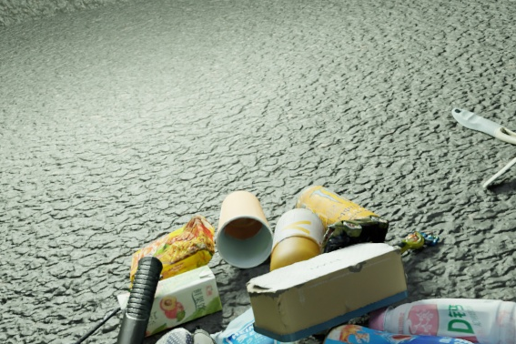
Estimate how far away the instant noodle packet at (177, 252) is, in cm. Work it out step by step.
Endpoints: (131, 281), (214, 230)
Physical size ≈ 13.3 cm
Apparent size = √((214 - 131)² + (281 - 230)²) = 97 px
Focal length ≈ 840 px
Distance = focal length × physical size / apparent size = 840 × 13.3 / 97 = 115.2 cm
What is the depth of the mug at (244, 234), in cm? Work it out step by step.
Endpoints: (244, 190), (244, 268)
Physical size ≈ 11.1 cm
Apparent size = 268 - 190 = 78 px
Distance = focal length × physical size / apparent size = 840 × 11.1 / 78 = 119.5 cm
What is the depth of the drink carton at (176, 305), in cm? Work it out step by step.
Endpoints: (121, 309), (215, 280)
Physical size ≈ 12.5 cm
Apparent size = √((215 - 121)² + (309 - 280)²) = 98 px
Distance = focal length × physical size / apparent size = 840 × 12.5 / 98 = 107.1 cm
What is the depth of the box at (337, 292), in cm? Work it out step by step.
Endpoints: (254, 315), (403, 264)
Physical size ≈ 17.2 cm
Apparent size = √((403 - 254)² + (315 - 264)²) = 157 px
Distance = focal length × physical size / apparent size = 840 × 17.2 / 157 = 92.0 cm
